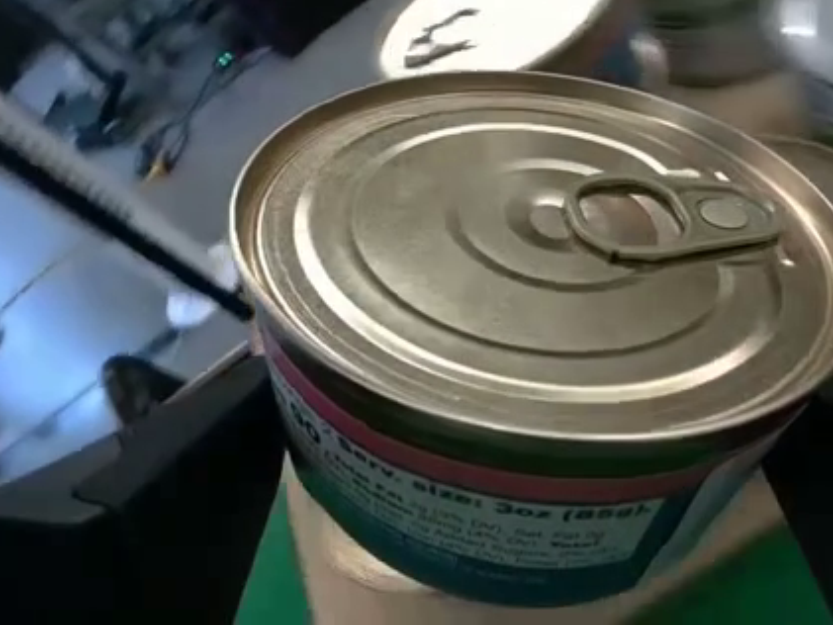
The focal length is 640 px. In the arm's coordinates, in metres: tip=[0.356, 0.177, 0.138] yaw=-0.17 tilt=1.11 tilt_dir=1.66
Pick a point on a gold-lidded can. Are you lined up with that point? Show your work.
Gold-lidded can: at (551, 289)
Going straight down, the gripper lands at: (525, 386)
Gap right in the picture ~ 0.016 m
Gap up in the picture ~ -0.005 m (measured in the arm's xy plane; from this camera angle, the point appears above the landing spot)
Picture right, in the arm's axes = (cos(yaw), sin(yaw)) = (cos(-0.17), sin(-0.17)) = (0.986, -0.169)
Picture up, in the arm's axes = (-sin(yaw), cos(yaw)) = (0.169, 0.986)
Move = gap right * picture right + gap up * picture up = 0.016 * (0.986, -0.169) + (-0.005) * (0.169, 0.986) = (0.015, -0.008) m
Goal = tip + move = (0.356, 0.177) + (0.015, -0.008) = (0.371, 0.169) m
Length of the move = sqrt(0.015**2 + (-0.008)**2) = 0.017 m
Lined up (within 0.02 m)? 0.017 < 0.02, so yes
